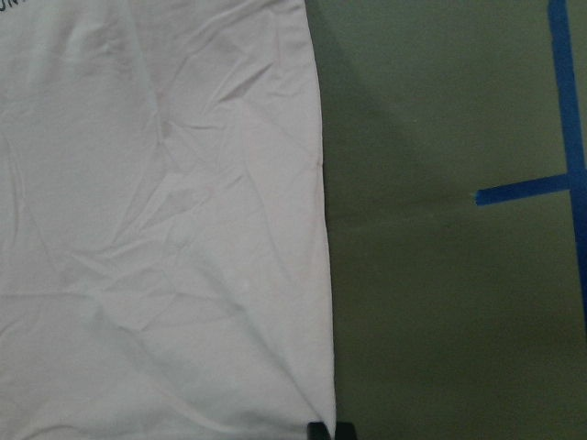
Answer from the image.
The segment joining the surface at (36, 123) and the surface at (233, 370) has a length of 22.8 centimetres.
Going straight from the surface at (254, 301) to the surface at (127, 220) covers 10.8 centimetres.
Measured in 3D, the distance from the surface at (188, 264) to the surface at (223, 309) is 3.8 centimetres.
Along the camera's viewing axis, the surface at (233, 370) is 27.2 centimetres out.
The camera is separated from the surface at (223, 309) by 27.9 centimetres.
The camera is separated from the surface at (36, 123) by 30.9 centimetres.
